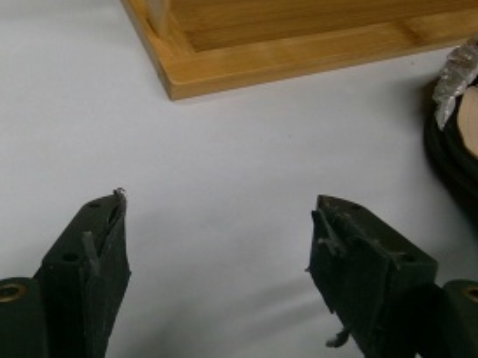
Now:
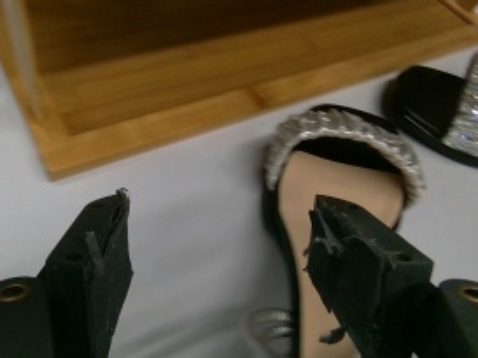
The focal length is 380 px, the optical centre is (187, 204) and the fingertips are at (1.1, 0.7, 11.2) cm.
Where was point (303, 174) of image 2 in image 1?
out of view
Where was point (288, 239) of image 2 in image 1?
out of view
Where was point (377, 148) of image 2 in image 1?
out of view
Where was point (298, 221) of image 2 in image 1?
out of view
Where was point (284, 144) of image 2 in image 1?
[470, 66]
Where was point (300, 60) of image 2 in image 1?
[455, 0]
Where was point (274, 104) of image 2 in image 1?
[429, 41]
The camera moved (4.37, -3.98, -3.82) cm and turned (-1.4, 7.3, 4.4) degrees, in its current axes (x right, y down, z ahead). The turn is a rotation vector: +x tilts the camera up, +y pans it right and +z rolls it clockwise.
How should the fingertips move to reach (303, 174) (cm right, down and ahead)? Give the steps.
Match in image 1: out of view, so can't triangulate
Depth: about 22.9 cm
Right of the camera = (x - centre x) * depth / focal length = (303 - 187) * 22.9 / 380 = 7.0 cm
Down from the camera = (y - centre y) * depth / focal length = (174 - 204) * 22.9 / 380 = -1.8 cm
From the fingertips = (right, down, depth) - fingertips = (7.0, -1.8, 22.9) - (1.1, 0.7, 11.2) = (5.9, -2.5, 11.7) cm
Between the fingers? no
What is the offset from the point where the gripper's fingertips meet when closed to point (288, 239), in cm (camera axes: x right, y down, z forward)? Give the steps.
Match in image 1: out of view, so can't triangulate
Depth: about 19.5 cm
Right of the camera = (x - centre x) * depth / focal length = (288 - 187) * 19.5 / 380 = 5.2 cm
Down from the camera = (y - centre y) * depth / focal length = (239 - 204) * 19.5 / 380 = 1.8 cm
From the fingertips = (right, down, depth) - fingertips = (5.2, 1.8, 19.5) - (1.1, 0.7, 11.2) = (4.1, 1.1, 8.3) cm
Between the fingers? no
